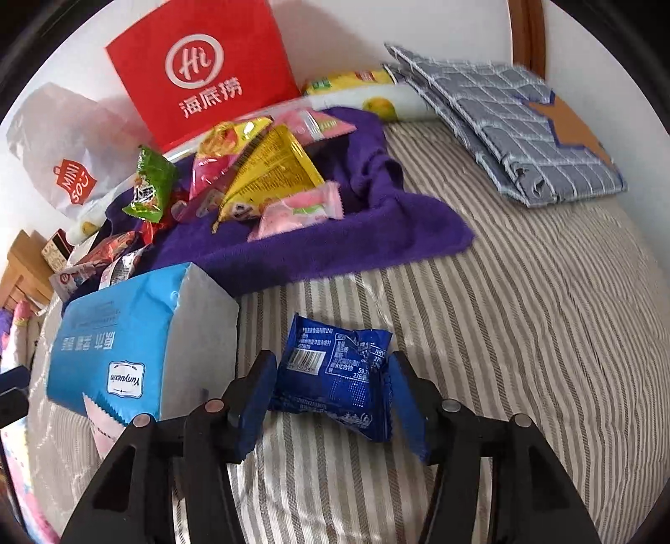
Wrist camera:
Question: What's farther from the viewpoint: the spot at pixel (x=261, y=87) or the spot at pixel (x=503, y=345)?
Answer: the spot at pixel (x=261, y=87)

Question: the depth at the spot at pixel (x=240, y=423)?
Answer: 69 mm

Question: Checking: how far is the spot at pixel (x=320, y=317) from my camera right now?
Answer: 147 mm

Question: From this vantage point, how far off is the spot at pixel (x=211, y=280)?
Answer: 129 mm

